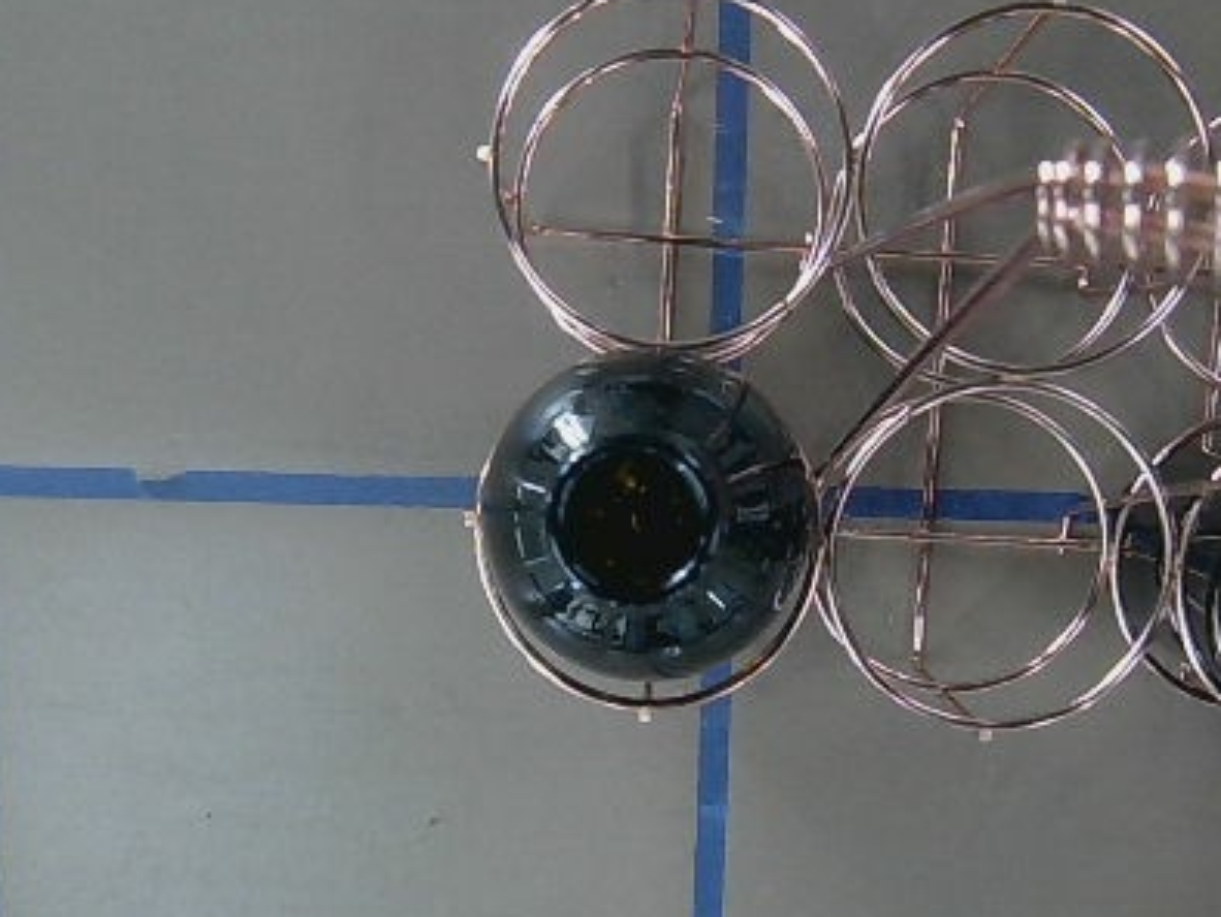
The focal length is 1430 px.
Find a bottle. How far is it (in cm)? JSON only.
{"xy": [643, 503], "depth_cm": 20.9}
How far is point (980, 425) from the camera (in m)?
0.459
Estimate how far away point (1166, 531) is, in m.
0.353
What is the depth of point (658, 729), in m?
0.473
